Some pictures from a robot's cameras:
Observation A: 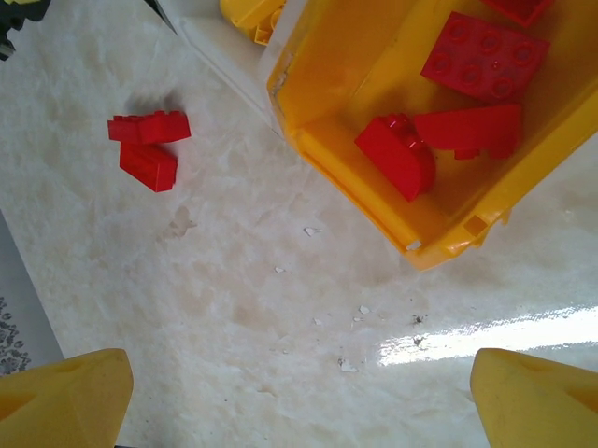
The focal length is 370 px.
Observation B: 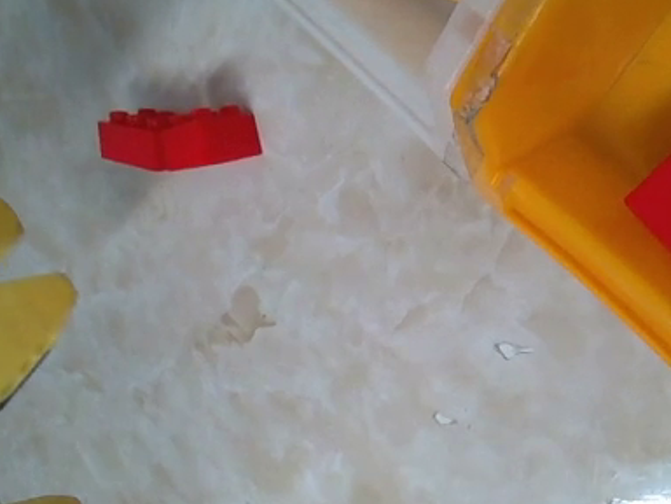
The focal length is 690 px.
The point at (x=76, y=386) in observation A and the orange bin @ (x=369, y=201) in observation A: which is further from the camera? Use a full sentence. Checking the point at (x=76, y=386) in observation A against the orange bin @ (x=369, y=201) in observation A, the farther from the camera turns out to be the orange bin @ (x=369, y=201) in observation A.
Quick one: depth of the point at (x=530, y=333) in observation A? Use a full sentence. The depth of the point at (x=530, y=333) in observation A is 215 millimeters.
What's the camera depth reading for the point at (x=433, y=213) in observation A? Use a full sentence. Along the camera's viewing axis, the point at (x=433, y=213) in observation A is 216 millimeters out.
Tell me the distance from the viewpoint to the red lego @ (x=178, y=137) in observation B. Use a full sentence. The scene depth at the red lego @ (x=178, y=137) in observation B is 323 millimeters.
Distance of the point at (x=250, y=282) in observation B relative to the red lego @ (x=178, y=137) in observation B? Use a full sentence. distance from the red lego @ (x=178, y=137) in observation B to the point at (x=250, y=282) in observation B is roughly 84 millimeters
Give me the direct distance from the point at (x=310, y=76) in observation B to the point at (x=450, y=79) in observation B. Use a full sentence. Measured in 3D, the distance from the point at (x=310, y=76) in observation B to the point at (x=450, y=79) in observation B is 148 millimeters.
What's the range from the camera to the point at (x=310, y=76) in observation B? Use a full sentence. Looking through the camera, the point at (x=310, y=76) in observation B is about 302 millimeters away.
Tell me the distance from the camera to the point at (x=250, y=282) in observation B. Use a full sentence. The camera is separated from the point at (x=250, y=282) in observation B by 366 millimeters.
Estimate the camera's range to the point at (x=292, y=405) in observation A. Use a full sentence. Along the camera's viewing axis, the point at (x=292, y=405) in observation A is 352 millimeters out.
